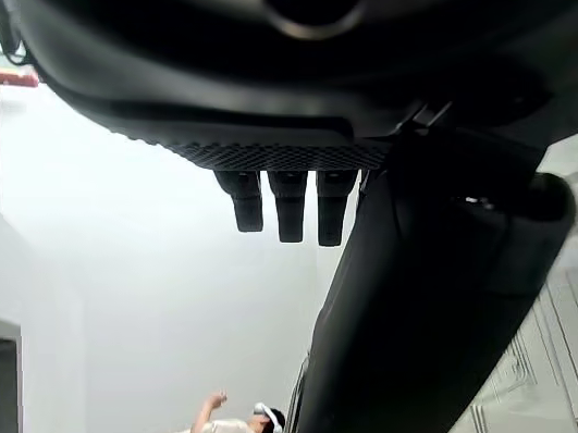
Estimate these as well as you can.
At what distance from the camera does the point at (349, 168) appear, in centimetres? 8.3 centimetres
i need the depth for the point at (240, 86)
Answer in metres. 0.062 metres
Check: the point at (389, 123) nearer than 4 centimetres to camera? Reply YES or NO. NO
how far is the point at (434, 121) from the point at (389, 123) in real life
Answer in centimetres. 0.8 centimetres
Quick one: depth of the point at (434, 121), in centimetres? 6.0 centimetres
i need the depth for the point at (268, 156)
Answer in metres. 0.082 metres
